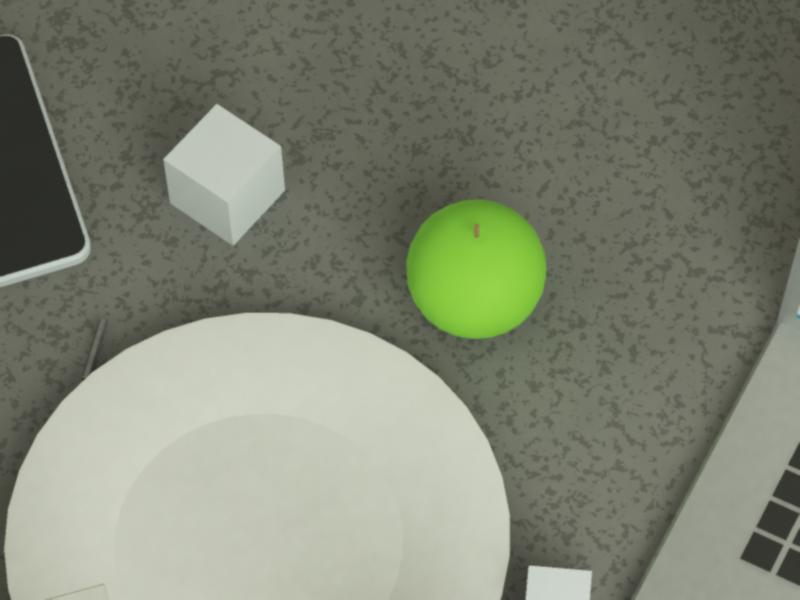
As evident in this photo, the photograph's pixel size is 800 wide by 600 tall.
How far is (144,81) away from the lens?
1.616 m

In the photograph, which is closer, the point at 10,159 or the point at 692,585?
the point at 692,585

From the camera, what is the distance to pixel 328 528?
58.21 inches

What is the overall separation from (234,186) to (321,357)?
0.324 ft

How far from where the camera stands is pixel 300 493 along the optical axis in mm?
1488

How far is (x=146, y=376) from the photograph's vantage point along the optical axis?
1513mm

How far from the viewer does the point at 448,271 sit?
4.876 feet

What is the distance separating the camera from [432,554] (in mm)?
1466

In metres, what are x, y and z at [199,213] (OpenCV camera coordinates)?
(-0.104, -0.045, 1.562)

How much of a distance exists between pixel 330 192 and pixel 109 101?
0.132 meters

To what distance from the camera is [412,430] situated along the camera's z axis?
1.497 metres

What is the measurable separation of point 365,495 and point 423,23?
287 mm

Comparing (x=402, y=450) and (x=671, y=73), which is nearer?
(x=402, y=450)

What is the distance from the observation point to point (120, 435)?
149.9 centimetres

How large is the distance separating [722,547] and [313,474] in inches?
8.06

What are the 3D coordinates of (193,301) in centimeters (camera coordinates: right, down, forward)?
(-10.6, 0.1, 154.8)
